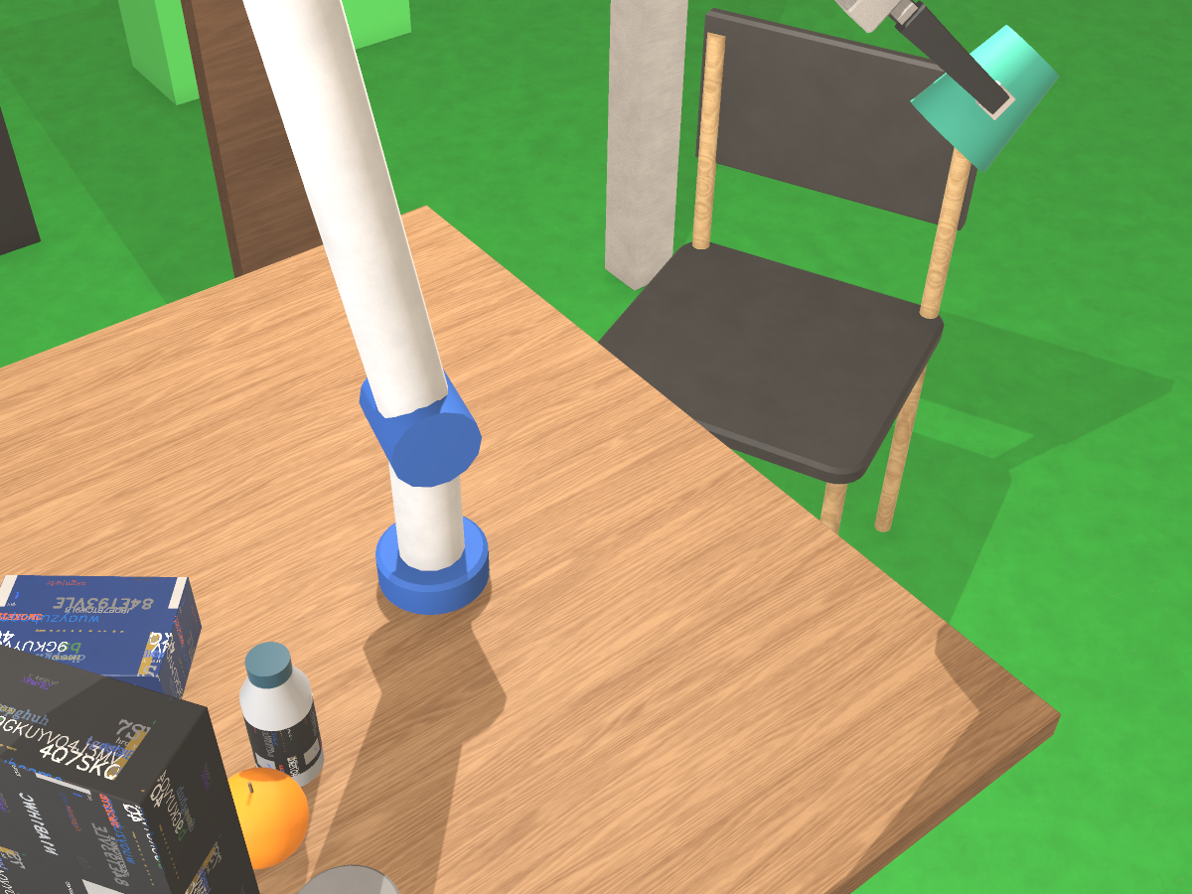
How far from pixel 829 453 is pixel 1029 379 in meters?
1.014

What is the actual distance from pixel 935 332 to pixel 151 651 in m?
1.383

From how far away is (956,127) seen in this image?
3.444 feet

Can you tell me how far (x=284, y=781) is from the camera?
935 mm

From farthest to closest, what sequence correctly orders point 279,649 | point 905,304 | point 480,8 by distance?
point 480,8 → point 905,304 → point 279,649

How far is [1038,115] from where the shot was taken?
3.501m

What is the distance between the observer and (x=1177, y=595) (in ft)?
7.558

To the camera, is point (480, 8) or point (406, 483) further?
point (480, 8)

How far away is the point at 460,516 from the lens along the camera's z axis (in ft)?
3.590

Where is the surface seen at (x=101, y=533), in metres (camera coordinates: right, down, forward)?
(-0.420, 0.074, 1.179)

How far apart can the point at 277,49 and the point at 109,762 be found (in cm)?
39.9

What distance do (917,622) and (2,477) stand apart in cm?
80.0

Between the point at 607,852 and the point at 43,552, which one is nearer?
the point at 607,852

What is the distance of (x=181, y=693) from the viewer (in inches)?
41.32

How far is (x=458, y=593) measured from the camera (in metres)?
1.105

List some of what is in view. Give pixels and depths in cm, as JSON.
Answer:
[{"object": "box", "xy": [105, 625], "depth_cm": 102.7}]

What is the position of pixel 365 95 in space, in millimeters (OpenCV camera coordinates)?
(-139, -211, 833)

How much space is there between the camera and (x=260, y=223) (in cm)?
221.1
